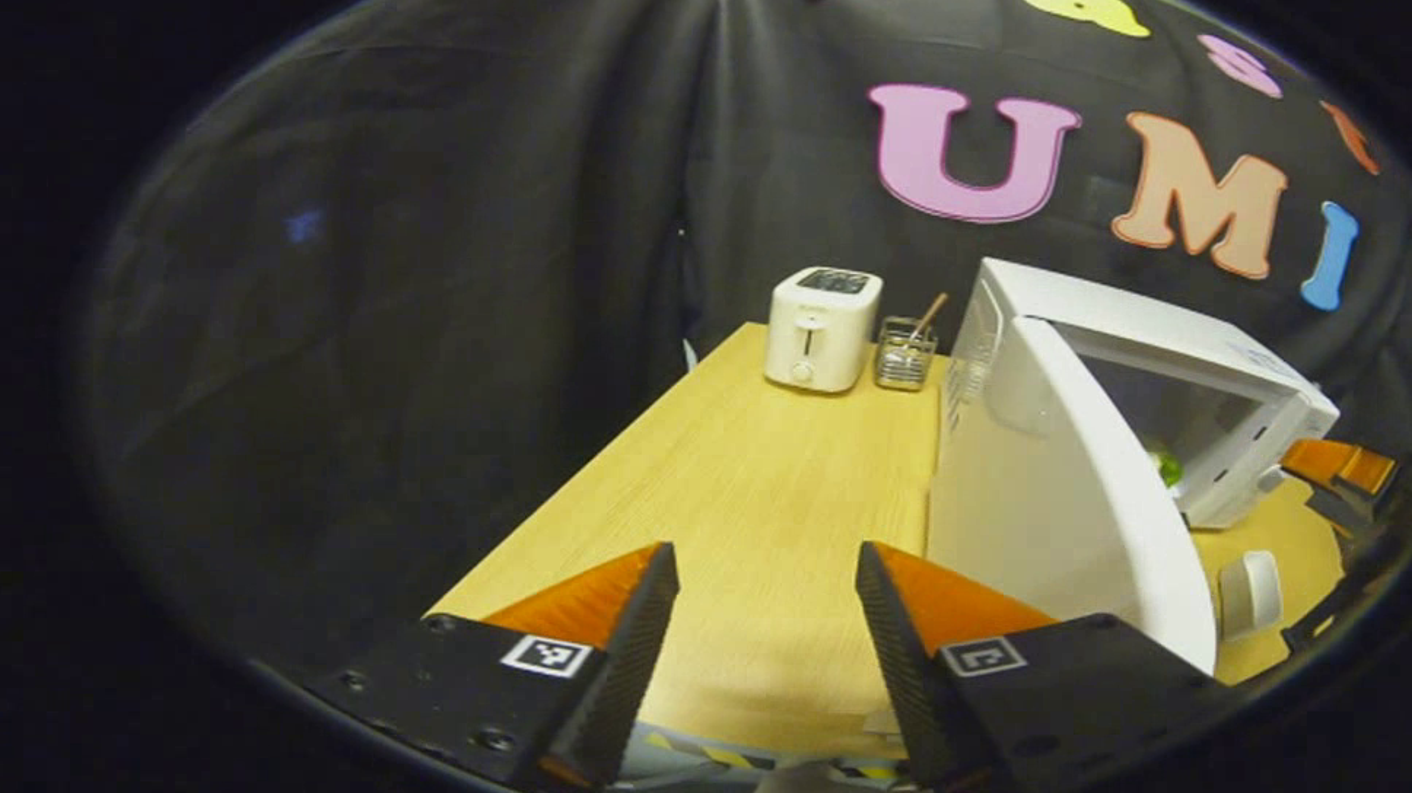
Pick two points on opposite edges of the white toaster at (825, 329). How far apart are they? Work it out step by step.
True size ~ 13.0 cm
Edge pixels: (768, 318), (868, 338)
Apparent size = sqrt((868 - 768)**2 + (338 - 318)**2) = 102 px
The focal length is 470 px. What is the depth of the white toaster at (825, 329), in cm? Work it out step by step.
Distance from the camera = focal length * true size / apparent size = 470 * 13.0 / 102 = 59.9 cm
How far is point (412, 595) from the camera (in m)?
0.414
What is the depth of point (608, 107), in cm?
51.5
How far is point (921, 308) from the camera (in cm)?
74.8
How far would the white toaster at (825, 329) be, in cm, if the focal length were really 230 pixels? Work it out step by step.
Distance from the camera = focal length * true size / apparent size = 230 * 13.0 / 102 = 29.3 cm
